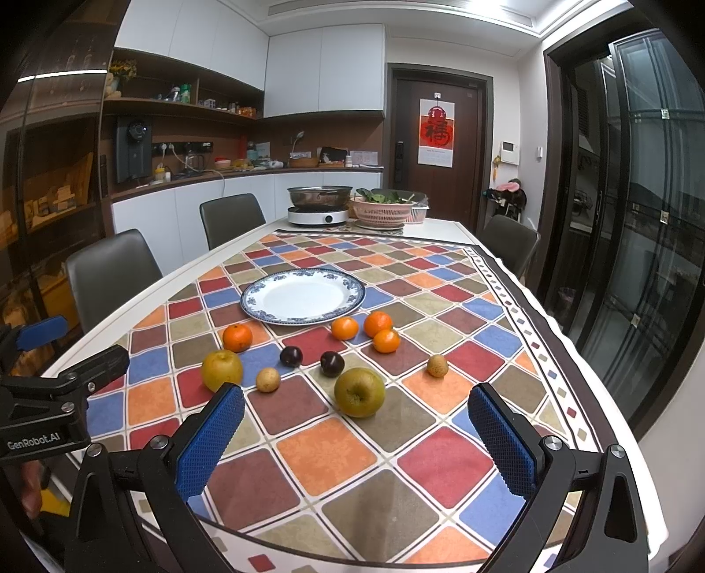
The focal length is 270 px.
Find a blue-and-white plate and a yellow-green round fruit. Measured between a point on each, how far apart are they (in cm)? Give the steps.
Blue-and-white plate: pixel (297, 297), depth: about 46.8 cm
Yellow-green round fruit: pixel (221, 366), depth: about 24.6 cm
Gap in the image plane: about 8.2 cm
Depth gap = 46.8 - 24.6 = 22.2 cm
Distance = sqrt(gap in the image plane^2 + depth gap^2) = sqrt(8.2^2 + 22.2^2) = 23.7 cm
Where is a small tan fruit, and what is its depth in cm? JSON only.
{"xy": [436, 366], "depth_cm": 29.3}
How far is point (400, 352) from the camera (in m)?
0.345
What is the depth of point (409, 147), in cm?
218.3
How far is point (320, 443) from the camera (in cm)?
22.1
